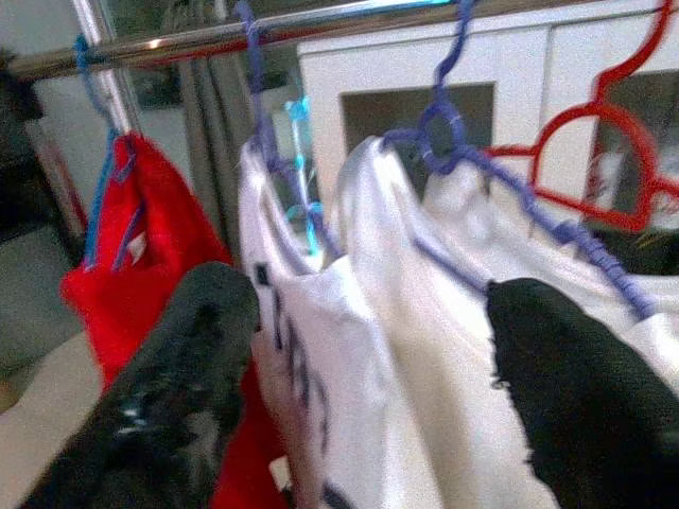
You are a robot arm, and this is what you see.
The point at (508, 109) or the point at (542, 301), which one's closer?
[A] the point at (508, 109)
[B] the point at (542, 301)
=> [B] the point at (542, 301)
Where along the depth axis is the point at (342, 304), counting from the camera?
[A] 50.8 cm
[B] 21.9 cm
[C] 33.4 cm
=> [B] 21.9 cm
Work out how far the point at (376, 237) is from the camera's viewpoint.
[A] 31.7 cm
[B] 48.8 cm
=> [A] 31.7 cm
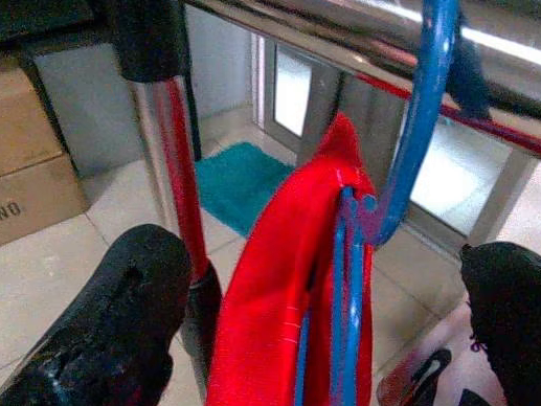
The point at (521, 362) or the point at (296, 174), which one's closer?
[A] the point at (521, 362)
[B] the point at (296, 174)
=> [A] the point at (521, 362)
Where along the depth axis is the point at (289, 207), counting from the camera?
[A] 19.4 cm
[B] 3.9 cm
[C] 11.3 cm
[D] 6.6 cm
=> [A] 19.4 cm
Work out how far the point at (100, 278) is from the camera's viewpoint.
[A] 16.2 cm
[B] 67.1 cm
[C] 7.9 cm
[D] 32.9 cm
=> [C] 7.9 cm
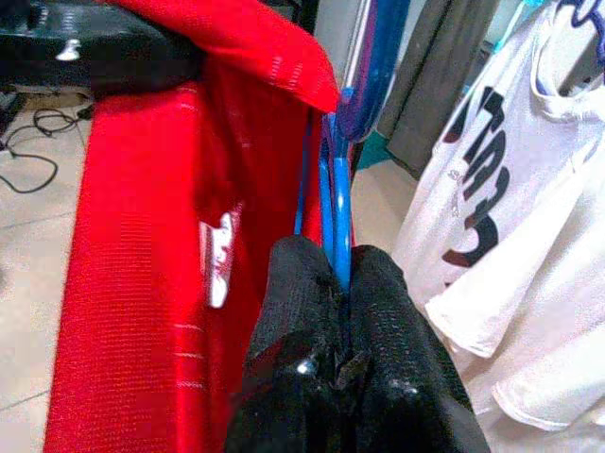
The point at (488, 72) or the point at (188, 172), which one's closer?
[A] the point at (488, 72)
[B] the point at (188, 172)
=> [B] the point at (188, 172)
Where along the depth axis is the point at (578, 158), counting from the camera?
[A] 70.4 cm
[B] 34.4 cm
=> [B] 34.4 cm
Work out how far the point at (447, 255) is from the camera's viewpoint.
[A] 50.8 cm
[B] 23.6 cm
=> [A] 50.8 cm
